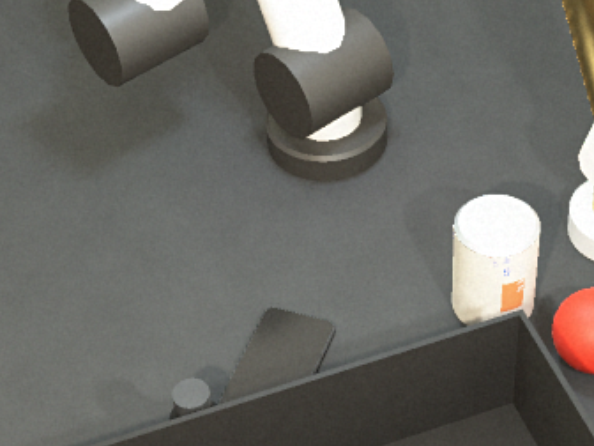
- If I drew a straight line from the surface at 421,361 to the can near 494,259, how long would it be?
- About 13 centimetres.
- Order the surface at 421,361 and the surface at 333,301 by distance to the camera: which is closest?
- The surface at 421,361 is nearer the lens.
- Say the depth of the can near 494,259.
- 126 centimetres from the camera.
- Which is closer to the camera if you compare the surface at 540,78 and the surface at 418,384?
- That's the surface at 418,384.
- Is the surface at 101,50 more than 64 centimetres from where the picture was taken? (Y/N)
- Y.
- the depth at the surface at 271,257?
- 141 centimetres or so.
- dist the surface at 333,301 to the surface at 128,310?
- Straight line: 19 centimetres.
